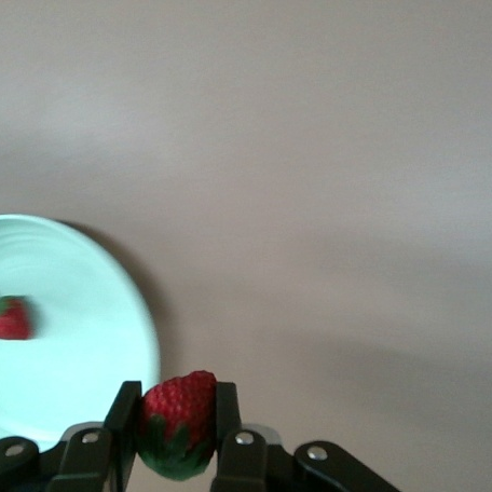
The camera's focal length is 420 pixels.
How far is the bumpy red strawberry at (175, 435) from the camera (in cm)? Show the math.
Actual size ≈ 3.3 cm
Edges: (175, 378), (175, 479)
Size in the image = 479 - 378 = 101 px
Depth = focal length * actual size / size in the image = 420 * 3.3 / 101 = 13.7 cm
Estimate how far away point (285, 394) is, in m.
0.302
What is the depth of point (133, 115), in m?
0.289
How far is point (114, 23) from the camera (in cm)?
28.2
